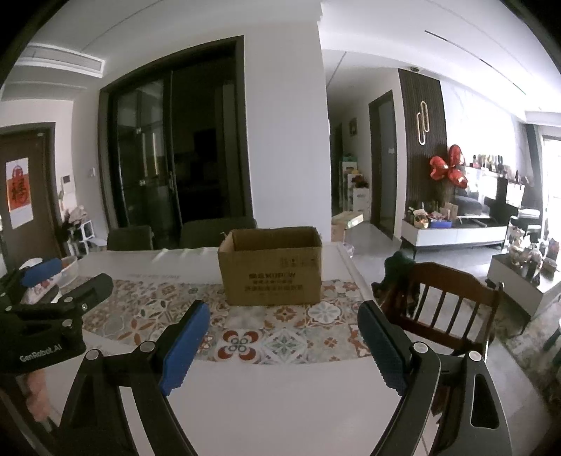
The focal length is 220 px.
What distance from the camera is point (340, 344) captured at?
1.243 ft

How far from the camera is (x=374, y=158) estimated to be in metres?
3.191

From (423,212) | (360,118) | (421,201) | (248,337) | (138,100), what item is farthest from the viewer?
(360,118)

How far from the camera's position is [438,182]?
2.132m

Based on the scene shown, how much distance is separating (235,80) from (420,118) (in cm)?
208.9

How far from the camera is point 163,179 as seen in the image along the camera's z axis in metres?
1.650

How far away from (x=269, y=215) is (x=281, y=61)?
4.018 ft

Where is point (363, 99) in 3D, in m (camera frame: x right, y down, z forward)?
(1.402, -2.522, 3.046)

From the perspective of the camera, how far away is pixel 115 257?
0.852 metres

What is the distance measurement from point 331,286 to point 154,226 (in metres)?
1.861

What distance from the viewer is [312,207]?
1612 mm

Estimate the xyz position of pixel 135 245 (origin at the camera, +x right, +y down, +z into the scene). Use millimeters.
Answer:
(-782, 19, 943)

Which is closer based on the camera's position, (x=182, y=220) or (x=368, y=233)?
(x=182, y=220)

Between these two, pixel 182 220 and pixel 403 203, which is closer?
pixel 182 220

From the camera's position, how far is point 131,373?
56 millimetres

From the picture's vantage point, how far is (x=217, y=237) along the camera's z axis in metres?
0.926

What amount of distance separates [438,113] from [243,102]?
238.8cm
